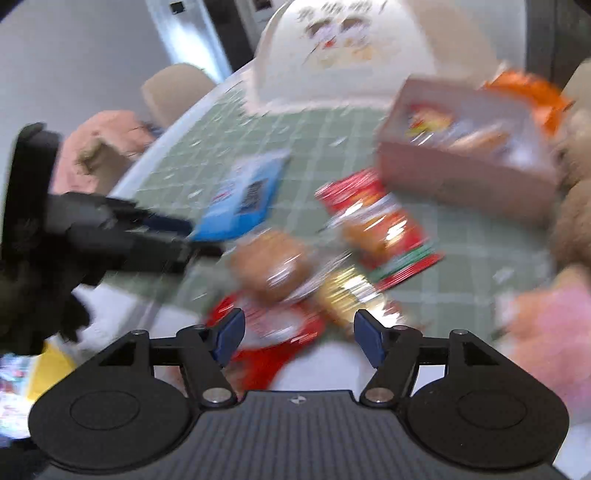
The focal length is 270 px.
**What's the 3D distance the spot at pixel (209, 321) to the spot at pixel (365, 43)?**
approximately 0.506 m

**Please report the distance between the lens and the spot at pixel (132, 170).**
approximately 0.529 m

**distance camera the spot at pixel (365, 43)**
approximately 0.384 m

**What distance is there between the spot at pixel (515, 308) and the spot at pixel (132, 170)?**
approximately 0.697 m

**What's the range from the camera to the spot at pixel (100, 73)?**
approximately 1.380 m

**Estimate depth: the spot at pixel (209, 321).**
approximately 0.247 m

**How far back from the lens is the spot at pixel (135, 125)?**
approximately 0.913 m

